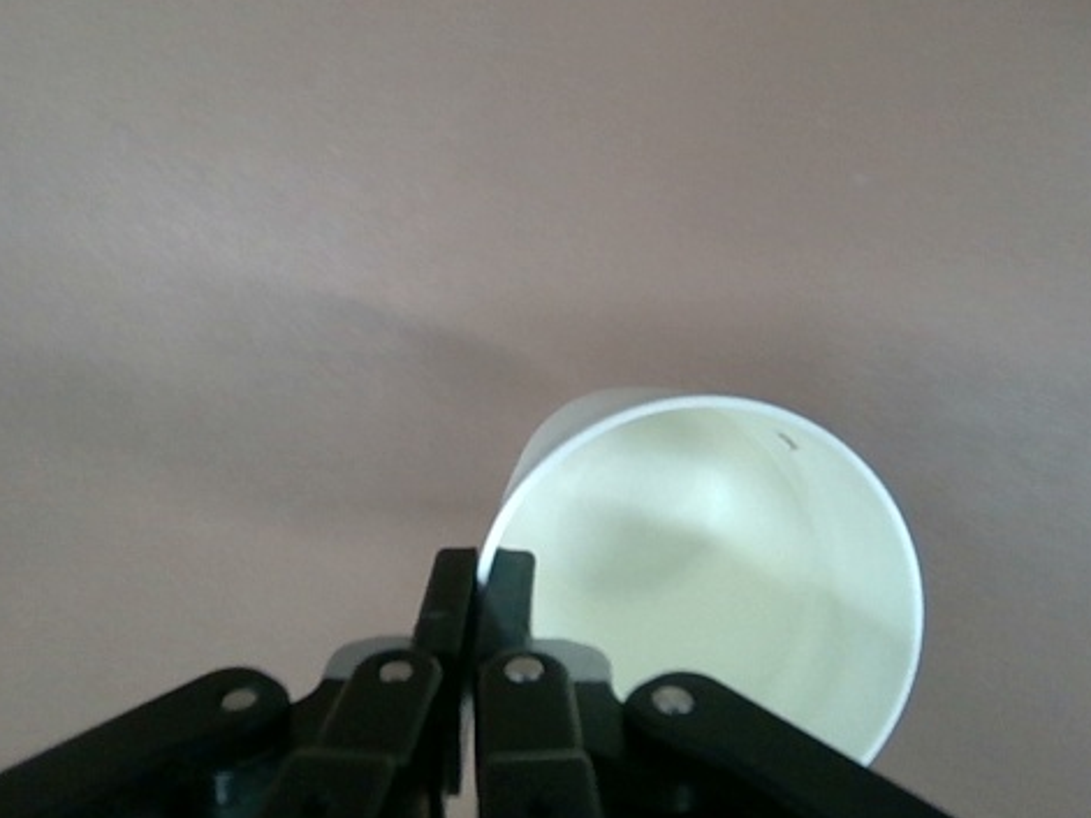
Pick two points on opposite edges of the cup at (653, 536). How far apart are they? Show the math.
Real size ≈ 7.3 cm
Endpoints: (505, 493), (924, 615)
Apparent size = √((924 - 505)² + (615 - 493)²) = 436 px
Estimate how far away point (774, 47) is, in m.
0.303
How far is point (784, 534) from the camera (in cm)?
19.9
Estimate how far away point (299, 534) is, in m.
0.296
